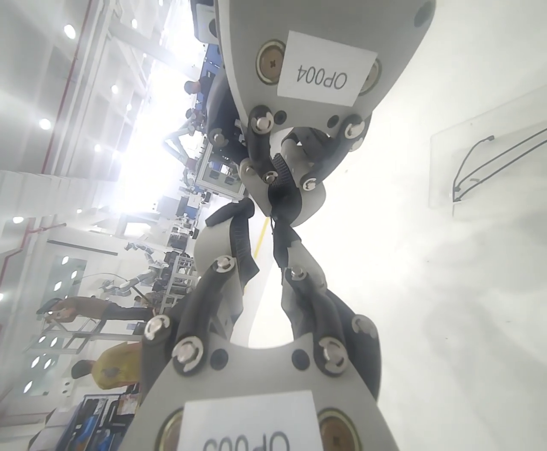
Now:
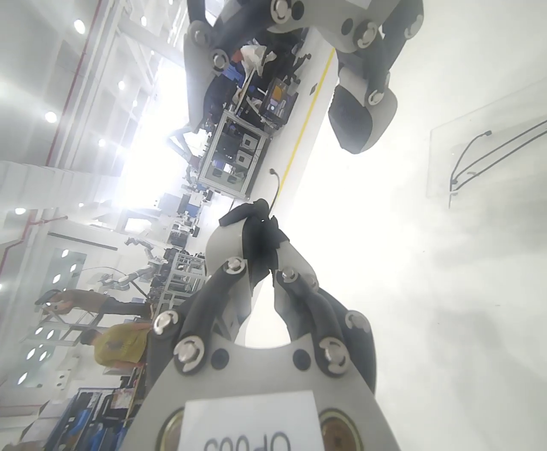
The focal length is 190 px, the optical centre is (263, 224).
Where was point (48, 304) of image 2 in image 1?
[49, 313]
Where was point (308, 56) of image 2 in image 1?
hidden
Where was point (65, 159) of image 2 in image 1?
[61, 165]
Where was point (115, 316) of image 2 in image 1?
[118, 321]
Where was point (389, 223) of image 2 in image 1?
[392, 229]
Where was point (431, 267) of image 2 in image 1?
[436, 276]
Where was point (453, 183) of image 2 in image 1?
[456, 191]
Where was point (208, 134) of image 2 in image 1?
[204, 135]
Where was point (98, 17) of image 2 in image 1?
[88, 21]
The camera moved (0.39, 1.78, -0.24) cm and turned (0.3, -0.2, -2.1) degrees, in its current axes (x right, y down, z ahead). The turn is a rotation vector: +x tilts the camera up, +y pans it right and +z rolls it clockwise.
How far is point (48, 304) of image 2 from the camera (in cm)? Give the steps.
Match in image 1: (49, 313)
Lens distortion: small
Corrected for the turn = (49, 313) rotated by (-0.3, 0.2, 2.1) degrees = (47, 306)
Disparity in y = 306 - 304 = 2 px, too small to triangulate
Depth ~ 300.9 cm
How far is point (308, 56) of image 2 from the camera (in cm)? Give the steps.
Match in image 1: hidden, so can't triangulate
Depth ~ 289.8 cm
